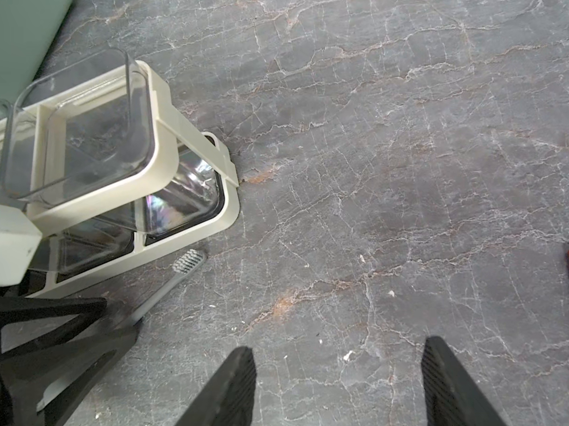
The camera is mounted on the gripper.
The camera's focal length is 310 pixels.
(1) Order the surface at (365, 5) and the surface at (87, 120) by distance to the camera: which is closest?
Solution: the surface at (87, 120)
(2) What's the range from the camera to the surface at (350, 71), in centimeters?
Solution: 27.9 cm
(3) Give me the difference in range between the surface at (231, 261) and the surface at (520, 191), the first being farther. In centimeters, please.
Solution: 5.7 cm
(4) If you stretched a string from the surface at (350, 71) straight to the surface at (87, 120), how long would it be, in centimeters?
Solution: 20.5 cm
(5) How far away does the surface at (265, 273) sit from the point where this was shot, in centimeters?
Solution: 24.5 cm
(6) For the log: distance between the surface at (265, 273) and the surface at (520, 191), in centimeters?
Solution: 19.5 cm
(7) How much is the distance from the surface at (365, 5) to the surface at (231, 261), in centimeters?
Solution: 26.5 cm
